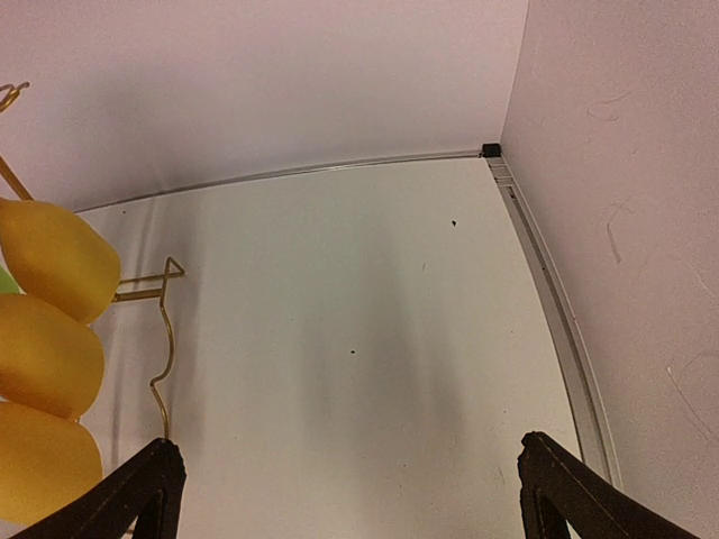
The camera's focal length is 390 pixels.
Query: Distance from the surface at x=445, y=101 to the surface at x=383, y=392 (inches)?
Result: 16.6
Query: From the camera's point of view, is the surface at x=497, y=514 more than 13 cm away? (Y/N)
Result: Y
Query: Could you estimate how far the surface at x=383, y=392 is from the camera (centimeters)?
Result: 39.0
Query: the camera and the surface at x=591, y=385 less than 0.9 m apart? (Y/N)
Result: Y
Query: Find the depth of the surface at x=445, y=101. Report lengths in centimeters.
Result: 53.2
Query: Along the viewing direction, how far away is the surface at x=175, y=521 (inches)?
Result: 3.2
